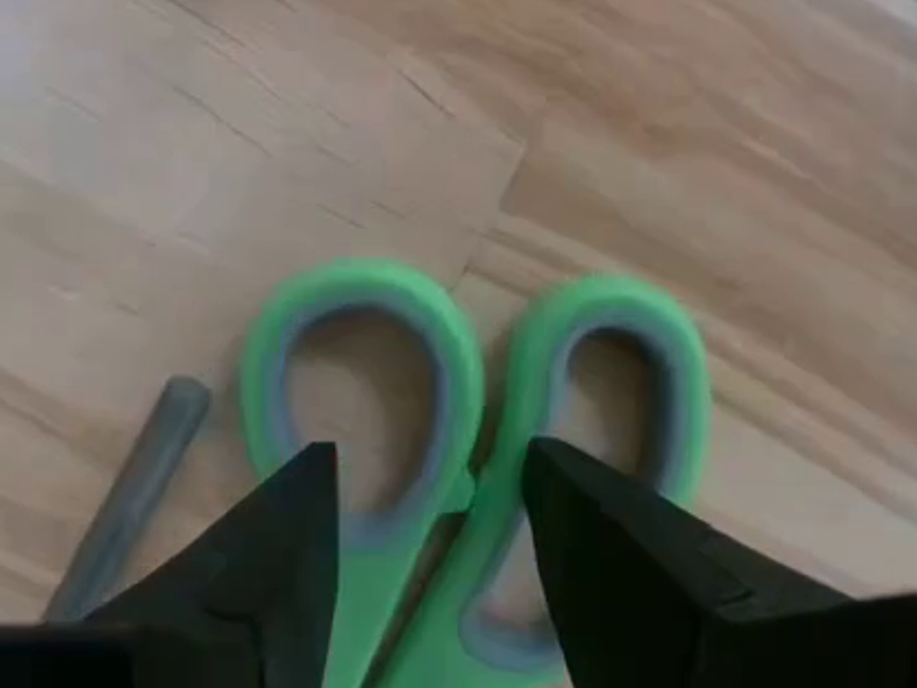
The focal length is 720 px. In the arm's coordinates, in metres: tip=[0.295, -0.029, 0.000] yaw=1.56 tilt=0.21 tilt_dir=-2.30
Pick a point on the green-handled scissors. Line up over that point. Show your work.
Green-handled scissors: at (474, 467)
Going straight down, the gripper lands at: (435, 448)
Offset right in the image ~ 0.006 m
Offset up in the image ~ -0.005 m
Image right, in the arm's axes = (cos(yaw), sin(yaw)) = (cos(1.56), sin(1.56)) = (0.011, 1.000)
Image up, in the arm's axes = (-sin(yaw), cos(yaw)) = (-1.000, 0.011)
Move = offset right * image right + offset up * image up = 0.006 * (0.011, 1.000) + (-0.005) * (-1.000, 0.011) = (0.005, 0.006) m
Target = tip + move = (0.295, -0.029) + (0.005, 0.006) = (0.300, -0.023) m
Distance to move = sqrt(0.005**2 + 0.006**2) = 0.008 m
Lined up already (within 0.02 m)? 0.008 < 0.02, so yes
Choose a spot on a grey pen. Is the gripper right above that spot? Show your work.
Grey pen: at (123, 496)
Going straight down, the gripper lands at: (435, 448)
Offset right in the image ~ -0.055 m
Offset up in the image ~ -0.013 m
Image right, in the arm's axes = (cos(yaw), sin(yaw)) = (cos(1.56), sin(1.56)) = (0.011, 1.000)
Image up, in the arm's axes = (-sin(yaw), cos(yaw)) = (-1.000, 0.011)
Move = offset right * image right + offset up * image up = -0.055 * (0.011, 1.000) + (-0.013) * (-1.000, 0.011) = (0.012, -0.055) m
Target = tip + move = (0.295, -0.029) + (0.012, -0.055) = (0.307, -0.084) m
Distance to move = sqrt(0.012**2 + (-0.055)**2) = 0.056 m
Lined up (within 0.02 m)? 0.056 >= 0.02, so no
